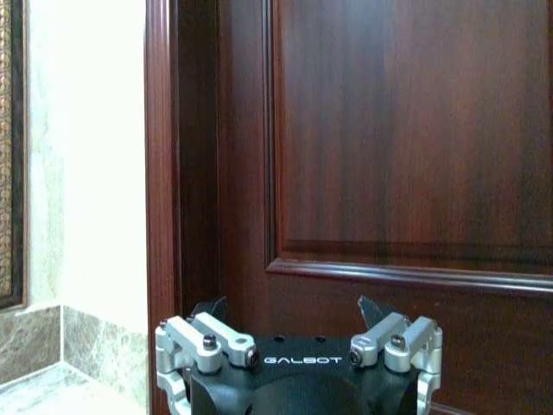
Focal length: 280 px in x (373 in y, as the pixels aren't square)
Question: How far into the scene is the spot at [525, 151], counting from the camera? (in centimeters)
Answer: Looks like 34.6 centimeters.

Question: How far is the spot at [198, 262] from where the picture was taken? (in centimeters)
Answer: Close to 56.1 centimeters.

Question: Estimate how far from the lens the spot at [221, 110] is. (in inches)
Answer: That's 23.9 inches.

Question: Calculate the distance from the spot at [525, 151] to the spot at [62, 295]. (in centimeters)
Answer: Somewhere around 98.9 centimeters.

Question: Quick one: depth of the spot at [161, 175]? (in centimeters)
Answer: Somewhere near 52.6 centimeters.

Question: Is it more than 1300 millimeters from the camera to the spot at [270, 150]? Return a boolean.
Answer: false

